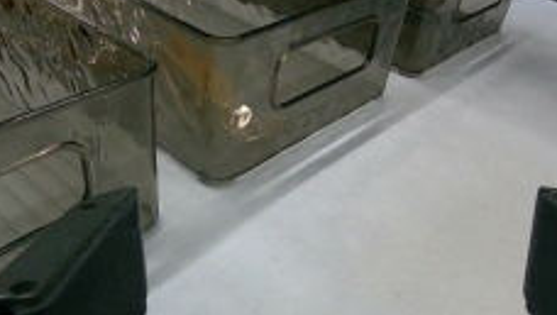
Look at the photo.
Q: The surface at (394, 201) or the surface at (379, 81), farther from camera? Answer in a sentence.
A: Of the surface at (394, 201) and the surface at (379, 81), the more remote from the camera is the surface at (379, 81).
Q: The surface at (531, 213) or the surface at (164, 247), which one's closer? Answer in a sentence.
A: The surface at (164, 247) and the surface at (531, 213) differ in depth, and the closer of them is the surface at (164, 247).
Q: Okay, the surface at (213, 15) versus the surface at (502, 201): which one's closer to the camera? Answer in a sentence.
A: Of the surface at (213, 15) and the surface at (502, 201), the lower depth value goes to the surface at (502, 201).
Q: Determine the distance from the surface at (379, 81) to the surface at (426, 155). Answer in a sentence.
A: The real-world distance between the surface at (379, 81) and the surface at (426, 155) is approximately 5.9 cm.
